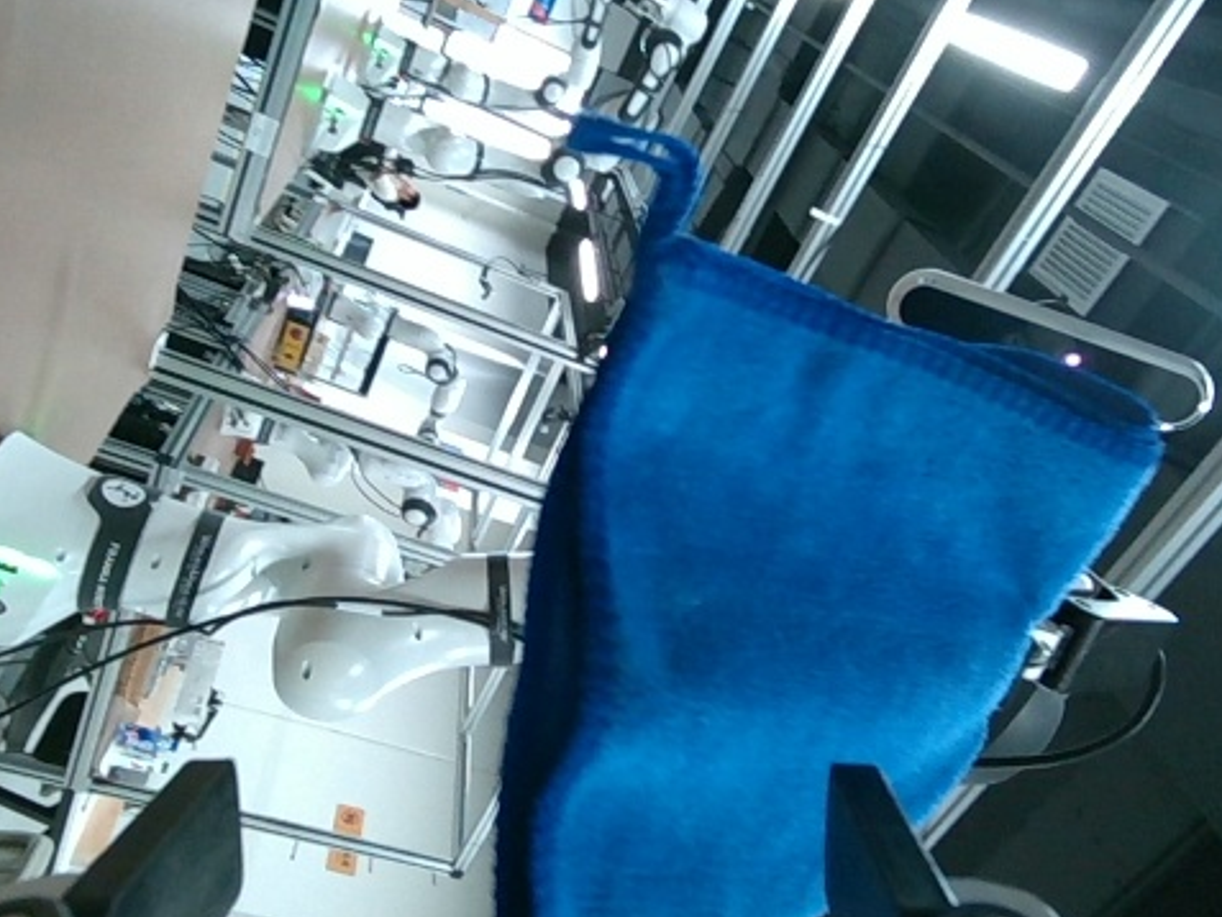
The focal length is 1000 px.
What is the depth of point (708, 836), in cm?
20.6
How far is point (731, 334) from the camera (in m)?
0.19
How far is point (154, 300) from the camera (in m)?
1.32
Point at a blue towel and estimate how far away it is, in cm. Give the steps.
Pixel: (821, 511)
Edge pixels: (536, 554), (1048, 610)
Apparent size = sqrt((1048 - 536)^2 + (610 - 554)^2) = 515 px
Actual size: about 11.3 cm
Depth = focal length * actual size / apparent size = 1000 * 11.3 / 515 = 21.9 cm
